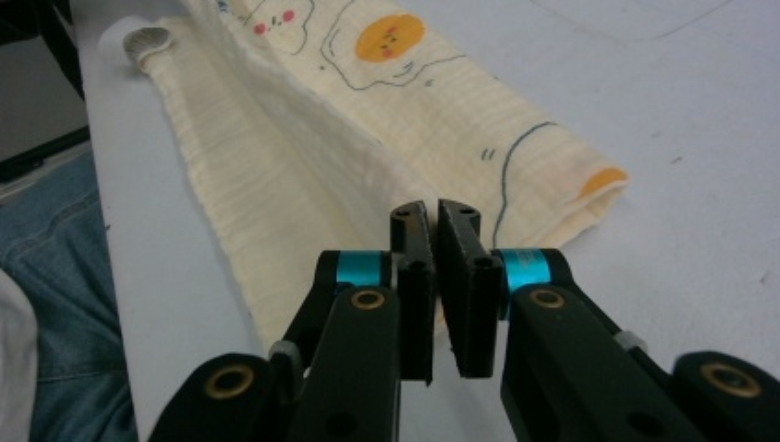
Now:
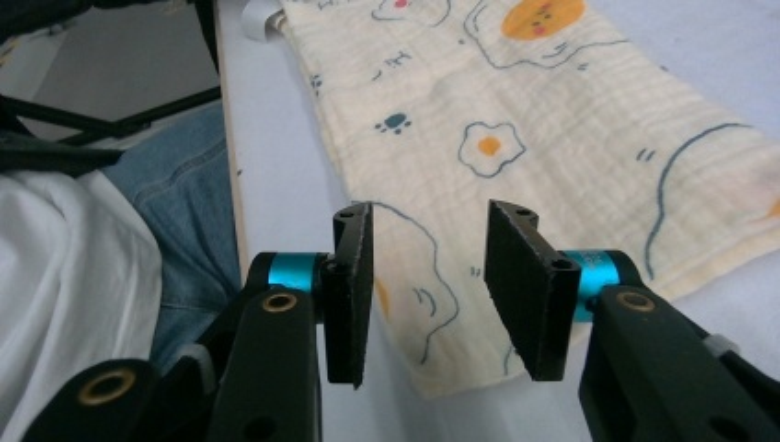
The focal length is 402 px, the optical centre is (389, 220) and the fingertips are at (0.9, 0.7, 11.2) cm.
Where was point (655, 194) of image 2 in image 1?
[499, 187]
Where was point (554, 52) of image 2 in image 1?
[404, 71]
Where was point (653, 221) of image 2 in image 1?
[499, 212]
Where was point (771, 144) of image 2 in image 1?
[579, 136]
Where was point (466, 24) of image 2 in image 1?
[323, 50]
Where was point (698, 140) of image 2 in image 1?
[527, 137]
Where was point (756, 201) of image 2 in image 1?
[571, 185]
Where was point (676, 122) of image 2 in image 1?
[508, 122]
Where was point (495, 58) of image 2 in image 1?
[353, 80]
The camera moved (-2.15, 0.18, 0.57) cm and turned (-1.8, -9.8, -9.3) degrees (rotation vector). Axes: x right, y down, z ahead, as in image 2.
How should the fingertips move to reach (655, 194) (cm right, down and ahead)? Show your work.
In image 1: (499, 187)
Lens distortion: small
Corrected for the turn = (499, 187) rotated by (1.8, 9.8, 9.3) degrees = (583, 197)
Parallax in x = 583 - 655 = -72 px
Pixels from centre = 583 - 389 = 194 px
Depth = (focal length × move right - pixels from centre × move ahead) / parallax = (402 × (-2.15) - 194 × 0.57) / (-72) = (-864.3 - 110.58) / (-72) = -974.88 / (-72) = 13.5 cm
Right of the camera ≈ 9.1 cm
Down from the camera ≈ -0.9 cm
From the fingertips = (right, down, depth) - fingertips = (9.1, -0.9, 13.5) - (0.9, 0.7, 11.2) = (8.2, -1.6, 2.3) cm
Would closing now pinch that exact spot? no
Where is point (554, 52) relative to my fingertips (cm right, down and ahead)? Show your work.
In image 1: (404, 71)
Lens distortion: small
Corrected for the turn = (404, 71) rotated by (1.8, 9.8, 9.3) degrees = (501, 63)
Parallax in x = 501 - 554 = -53 px
Pixels from centre = 501 - 389 = 112 px
Depth = (focal length × move right - pixels from centre × move ahead) / parallax = (402 × (-2.15) - 112 × 0.57) / (-53) = (-864.3 - 63.84) / (-53) = -928.14 / (-53) = 17.5 cm
Right of the camera = (x - centre x) × depth / focal length = (554 - 389) × 17.5 / 402 = 7.2 cm
Down from the camera = (y - centre y) × depth / focal length = (52 - 220) × 17.5 / 402 = -7.3 cm
From the fingertips = (right, down, depth) - fingertips = (7.2, -7.3, 17.5) - (0.9, 0.7, 11.2) = (6.3, -8.0, 6.3) cm
Would closing now pinch that exact spot? no
